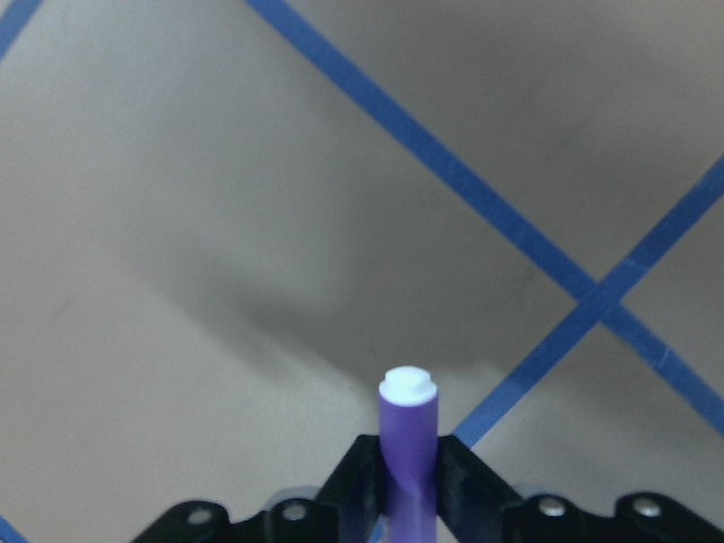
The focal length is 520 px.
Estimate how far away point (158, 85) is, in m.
0.201
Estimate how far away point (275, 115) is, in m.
0.199
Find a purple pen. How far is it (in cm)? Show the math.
Pixel: (408, 390)
Endpoints: (382, 454), (436, 454)
Size in the image = 436 − 382 = 54 px
True size ≈ 1.5 cm
Distance from the camera = focal length × true size ÷ size in the image = 520 × 1.5 ÷ 54 = 14.4 cm
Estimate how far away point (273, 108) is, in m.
0.199
